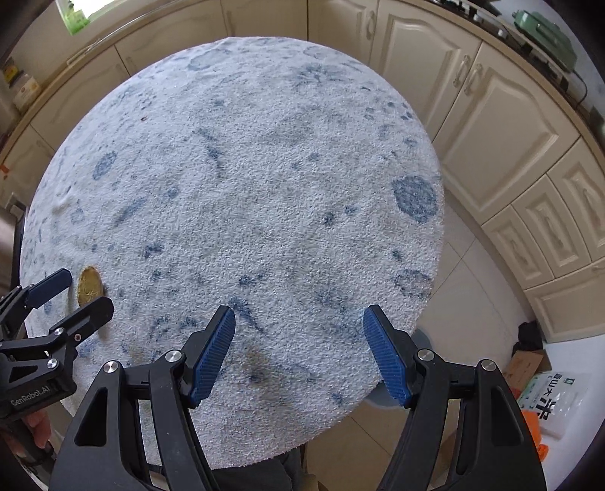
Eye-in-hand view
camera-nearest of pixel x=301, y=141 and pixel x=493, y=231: pixel x=301, y=141
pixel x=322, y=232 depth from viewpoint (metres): 0.138
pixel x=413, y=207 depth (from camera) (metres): 0.142
